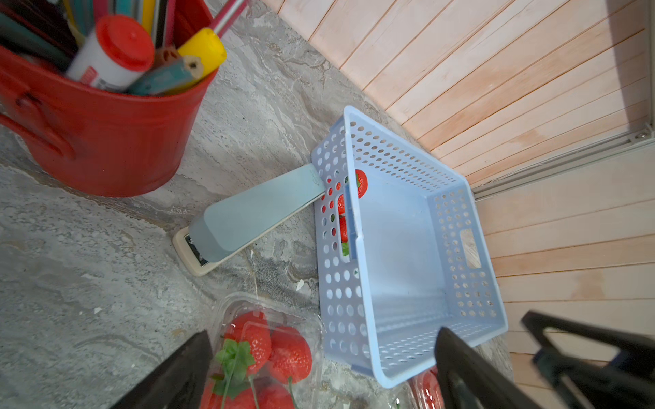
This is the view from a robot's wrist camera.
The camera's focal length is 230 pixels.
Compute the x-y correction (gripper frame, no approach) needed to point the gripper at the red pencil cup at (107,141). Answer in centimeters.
10.5 centimeters to the left, 6.5 centimeters up

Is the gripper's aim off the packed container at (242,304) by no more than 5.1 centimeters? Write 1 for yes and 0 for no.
0

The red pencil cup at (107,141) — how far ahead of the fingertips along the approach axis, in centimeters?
~5.3 centimeters

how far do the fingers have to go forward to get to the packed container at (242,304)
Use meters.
~0.085 meters

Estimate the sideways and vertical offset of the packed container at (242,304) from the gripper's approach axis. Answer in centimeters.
7.1 centimeters to the left, 7.6 centimeters down

